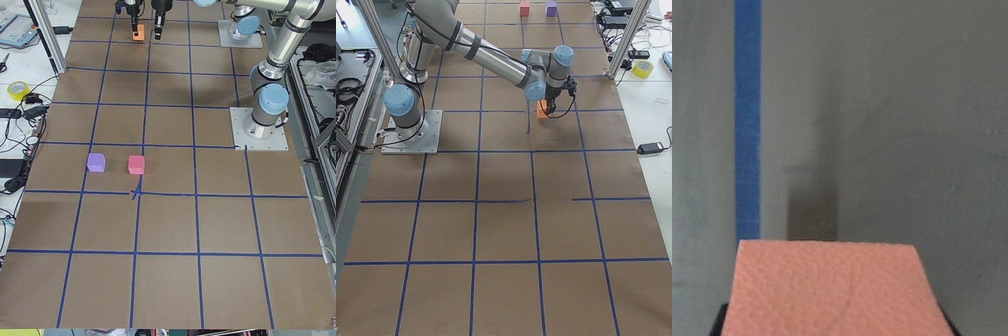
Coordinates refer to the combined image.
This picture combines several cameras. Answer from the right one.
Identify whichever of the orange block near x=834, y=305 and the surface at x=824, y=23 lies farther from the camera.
The surface at x=824, y=23.
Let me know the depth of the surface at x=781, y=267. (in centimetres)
Around 16 cm.
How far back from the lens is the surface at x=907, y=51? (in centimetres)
Around 18 cm.
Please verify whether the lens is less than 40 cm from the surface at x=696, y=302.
Yes.
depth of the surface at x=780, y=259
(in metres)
Around 0.16 m.
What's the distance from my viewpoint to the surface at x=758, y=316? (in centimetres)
Around 13 cm.
